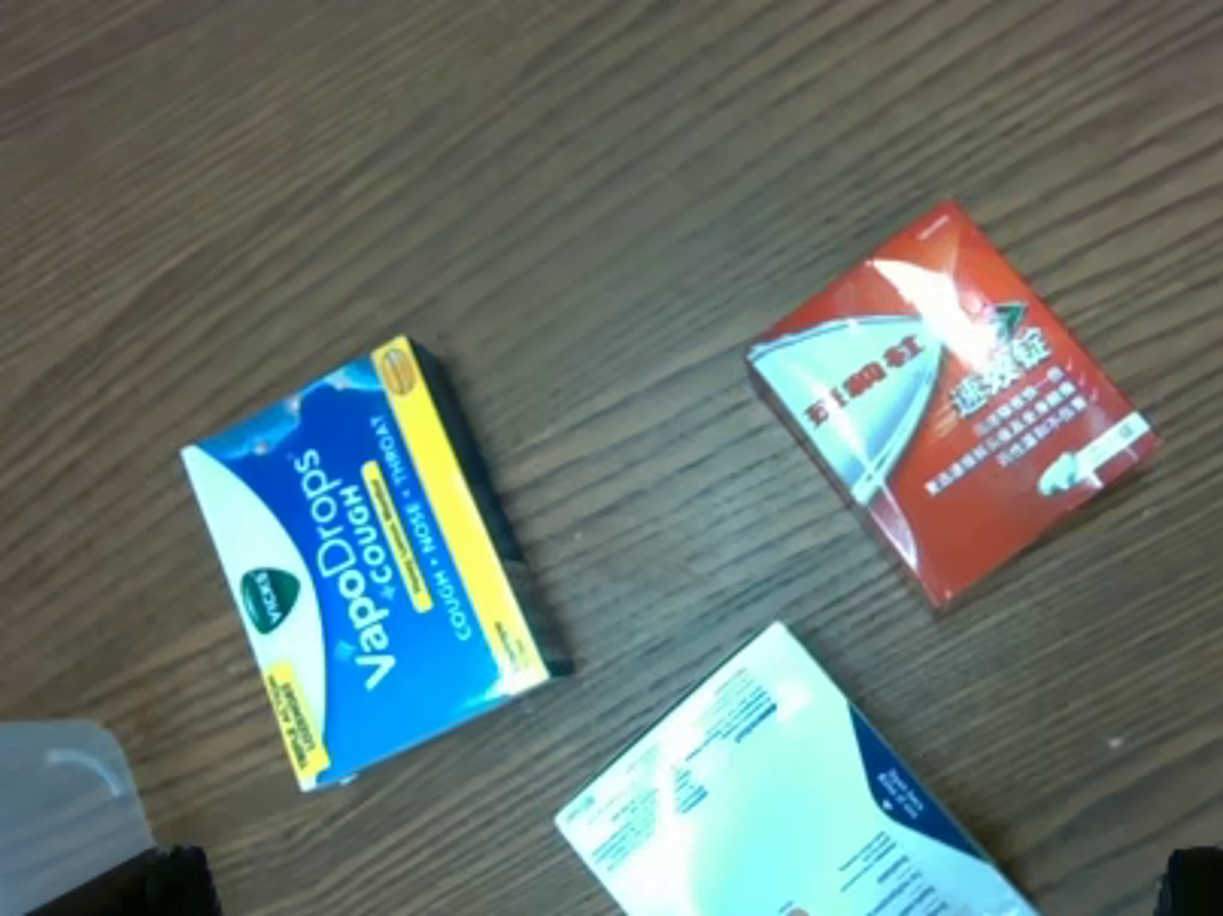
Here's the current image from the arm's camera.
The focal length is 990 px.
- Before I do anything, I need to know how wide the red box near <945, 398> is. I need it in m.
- approximately 0.071 m
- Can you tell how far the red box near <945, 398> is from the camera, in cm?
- approximately 25.9 cm
